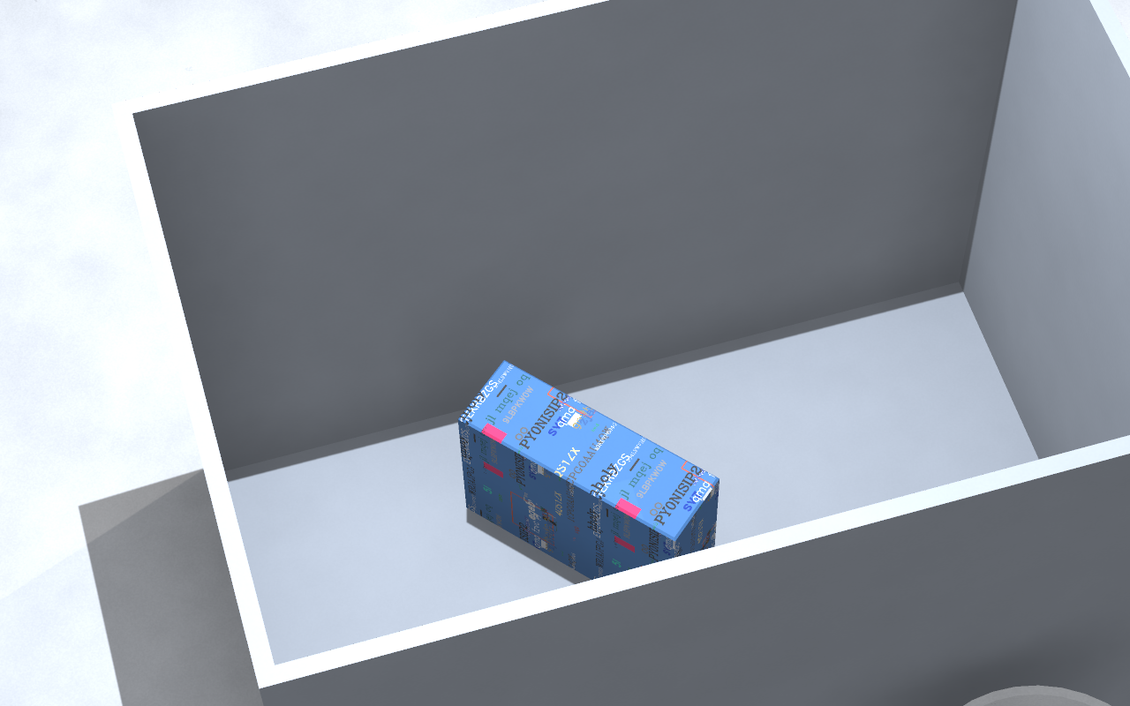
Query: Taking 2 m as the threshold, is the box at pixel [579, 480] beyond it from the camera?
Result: No.
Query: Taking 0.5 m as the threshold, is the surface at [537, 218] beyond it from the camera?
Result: Yes.
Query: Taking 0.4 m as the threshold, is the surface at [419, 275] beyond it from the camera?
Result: Yes.
